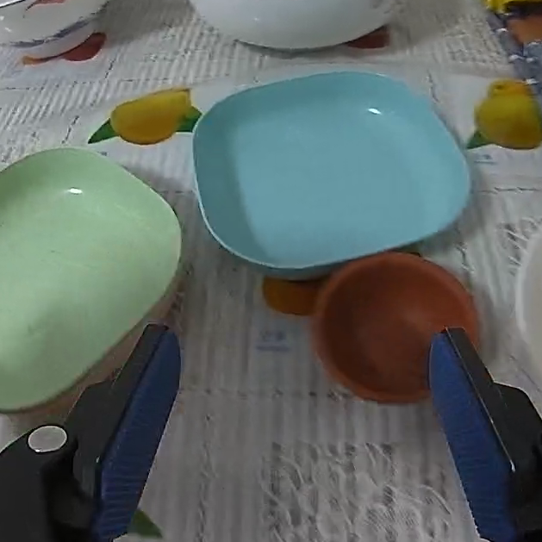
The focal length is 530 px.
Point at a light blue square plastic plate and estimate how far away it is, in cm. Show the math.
Location: (328, 171)
Edges: (199, 205), (451, 132)
Apparent size = √((451 - 199)² + (205 - 132)²) = 262 px
True size ≈ 14.6 cm
Distance from the camera = focal length × true size / apparent size = 530 × 14.6 / 262 = 29.5 cm
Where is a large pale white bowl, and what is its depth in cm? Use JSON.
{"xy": [295, 10], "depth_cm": 33.8}
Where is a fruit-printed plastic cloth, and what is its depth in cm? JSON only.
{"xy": [295, 501], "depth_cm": 19.6}
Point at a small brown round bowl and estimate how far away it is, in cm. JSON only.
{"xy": [392, 325], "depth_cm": 23.8}
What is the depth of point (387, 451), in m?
0.210
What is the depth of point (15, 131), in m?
0.358
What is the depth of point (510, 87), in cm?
35.5
